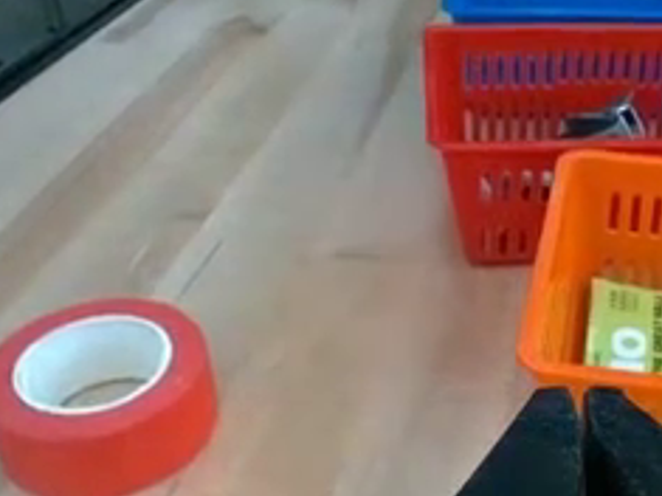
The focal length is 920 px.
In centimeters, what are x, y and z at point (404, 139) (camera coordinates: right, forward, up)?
(3.6, 43.4, 5.1)

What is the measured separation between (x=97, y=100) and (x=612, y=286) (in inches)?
11.62

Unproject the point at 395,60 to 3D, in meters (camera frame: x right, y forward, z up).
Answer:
(0.037, 0.513, 0.103)

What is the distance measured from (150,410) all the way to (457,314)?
0.371 feet

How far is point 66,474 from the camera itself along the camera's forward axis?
0.26 m

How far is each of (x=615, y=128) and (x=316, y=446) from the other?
16.7 centimetres

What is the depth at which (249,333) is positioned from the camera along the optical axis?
0.32 metres

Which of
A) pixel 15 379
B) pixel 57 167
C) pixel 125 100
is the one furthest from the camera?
pixel 125 100

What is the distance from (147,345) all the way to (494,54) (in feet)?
0.66

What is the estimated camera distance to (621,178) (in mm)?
288

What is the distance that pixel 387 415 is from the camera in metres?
0.28

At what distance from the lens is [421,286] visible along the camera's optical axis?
337 mm

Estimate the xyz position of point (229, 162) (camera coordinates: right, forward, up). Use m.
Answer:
(-0.043, 0.425, 0.038)

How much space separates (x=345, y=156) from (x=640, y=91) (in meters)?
0.14

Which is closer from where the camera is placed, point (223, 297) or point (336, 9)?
point (223, 297)

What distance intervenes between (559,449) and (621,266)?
233 millimetres

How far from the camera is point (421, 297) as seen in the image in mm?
332

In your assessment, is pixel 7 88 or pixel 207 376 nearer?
pixel 207 376

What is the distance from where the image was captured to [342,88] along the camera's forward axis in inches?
19.19

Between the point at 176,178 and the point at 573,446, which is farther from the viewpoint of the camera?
the point at 176,178

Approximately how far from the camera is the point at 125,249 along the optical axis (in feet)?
1.22

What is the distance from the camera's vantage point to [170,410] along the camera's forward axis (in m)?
0.26

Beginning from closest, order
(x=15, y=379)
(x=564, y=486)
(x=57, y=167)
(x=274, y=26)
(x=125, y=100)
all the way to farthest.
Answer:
(x=564, y=486)
(x=15, y=379)
(x=57, y=167)
(x=125, y=100)
(x=274, y=26)
